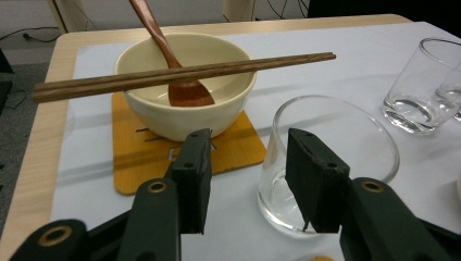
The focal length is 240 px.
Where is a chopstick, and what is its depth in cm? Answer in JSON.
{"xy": [50, 91], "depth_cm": 16.0}
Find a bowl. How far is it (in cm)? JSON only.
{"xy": [199, 49], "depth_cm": 25.2}
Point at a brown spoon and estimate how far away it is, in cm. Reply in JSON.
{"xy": [189, 95], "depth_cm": 22.8}
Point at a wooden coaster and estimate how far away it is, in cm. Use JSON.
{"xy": [146, 152], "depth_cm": 21.8}
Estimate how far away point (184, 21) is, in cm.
205.4
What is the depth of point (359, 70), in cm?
36.5
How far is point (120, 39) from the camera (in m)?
0.404
